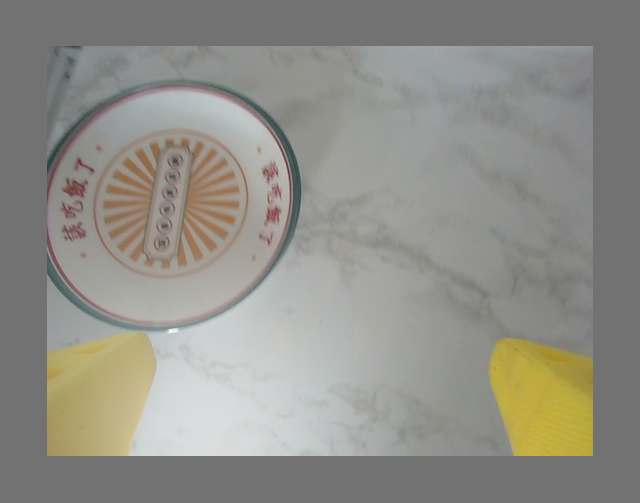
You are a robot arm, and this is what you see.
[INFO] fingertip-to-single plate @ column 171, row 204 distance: 223 mm
